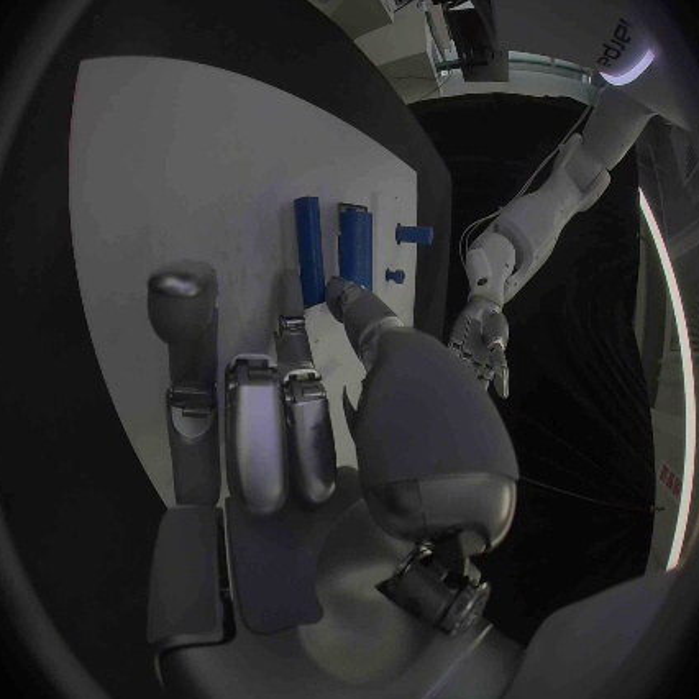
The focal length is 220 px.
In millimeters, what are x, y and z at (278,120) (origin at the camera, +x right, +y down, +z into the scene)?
(-44, -116, 105)

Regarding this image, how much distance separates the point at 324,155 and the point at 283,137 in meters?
0.040

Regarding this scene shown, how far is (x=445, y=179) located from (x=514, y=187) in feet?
2.173

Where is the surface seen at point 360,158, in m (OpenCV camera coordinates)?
(0.012, -0.145, 0.179)

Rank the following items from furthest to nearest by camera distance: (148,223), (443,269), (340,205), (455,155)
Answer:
(455,155), (443,269), (340,205), (148,223)

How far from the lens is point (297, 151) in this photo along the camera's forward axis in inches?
4.82

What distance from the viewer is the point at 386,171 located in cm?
22.1

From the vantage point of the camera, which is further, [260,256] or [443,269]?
[443,269]

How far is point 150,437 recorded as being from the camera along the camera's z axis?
7.8 centimetres

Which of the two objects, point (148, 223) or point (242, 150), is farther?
point (242, 150)

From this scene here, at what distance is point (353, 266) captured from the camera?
6.18 inches

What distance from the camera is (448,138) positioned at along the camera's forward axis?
3.079ft

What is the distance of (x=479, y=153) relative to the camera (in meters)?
0.853

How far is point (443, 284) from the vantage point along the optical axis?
0.586m

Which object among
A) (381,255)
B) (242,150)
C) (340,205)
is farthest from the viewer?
(381,255)

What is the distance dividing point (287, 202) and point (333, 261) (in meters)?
0.047

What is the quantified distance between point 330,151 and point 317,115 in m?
0.026

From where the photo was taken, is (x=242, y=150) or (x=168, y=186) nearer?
(x=168, y=186)

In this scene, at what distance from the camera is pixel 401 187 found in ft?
0.849

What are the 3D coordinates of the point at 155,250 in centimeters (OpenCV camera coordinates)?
(-8.5, -3.5, 7.0)

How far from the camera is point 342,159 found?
0.159 metres

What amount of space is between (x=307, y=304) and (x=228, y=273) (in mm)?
54

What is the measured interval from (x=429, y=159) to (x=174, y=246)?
45.1 centimetres
